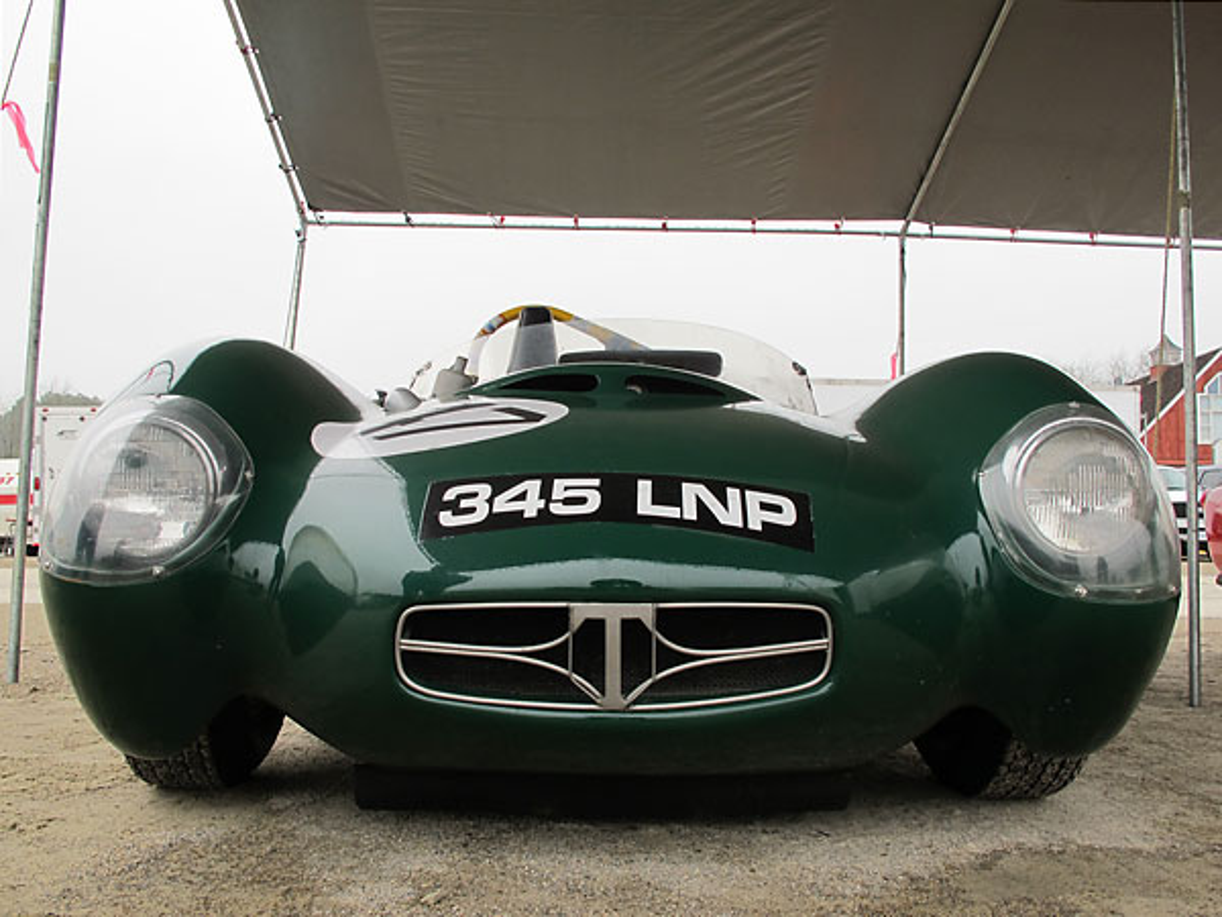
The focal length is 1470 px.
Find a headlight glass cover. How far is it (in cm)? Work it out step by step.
Pixel: (145, 492)
Edges: (47, 567), (229, 426)
Apparent size = sqrt((229 - 47)^2 + (567 - 426)^2) = 230 px
Physical size: about 31.0 cm
Depth = focal length * physical size / apparent size = 1470 * 31.0 / 230 = 198.1 cm
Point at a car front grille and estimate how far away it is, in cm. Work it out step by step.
Pixel: (612, 655)
Edges: (396, 655), (827, 651)
Apparent size = sqrt((827 - 396)^2 + (655 - 651)^2) = 431 px
Physical size: about 56.2 cm
Depth = focal length * physical size / apparent size = 1470 * 56.2 / 431 = 191.7 cm
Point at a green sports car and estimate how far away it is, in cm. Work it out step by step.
Pixel: (605, 567)
Edges: (43, 559), (1176, 575)
Apparent size = sqrt((1176 - 43)^2 + (575 - 559)^2) = 1133 px
Physical size: about 150.5 cm
Depth = focal length * physical size / apparent size = 1470 * 150.5 / 1133 = 195.3 cm
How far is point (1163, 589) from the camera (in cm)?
199.0
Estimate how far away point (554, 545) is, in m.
1.884
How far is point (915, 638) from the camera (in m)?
1.915
